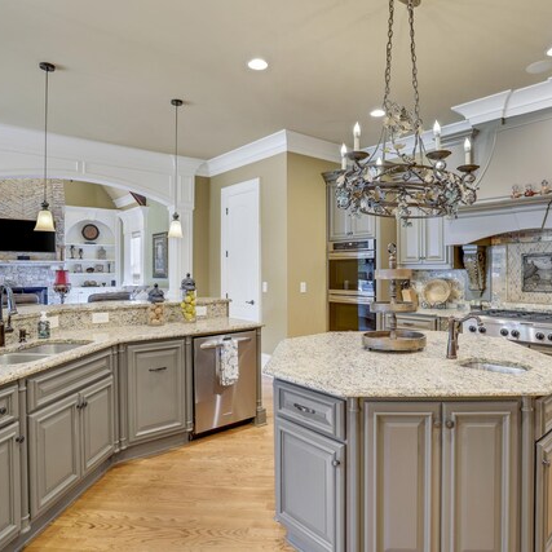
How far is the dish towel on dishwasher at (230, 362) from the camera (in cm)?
343.4
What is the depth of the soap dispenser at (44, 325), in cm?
294.5
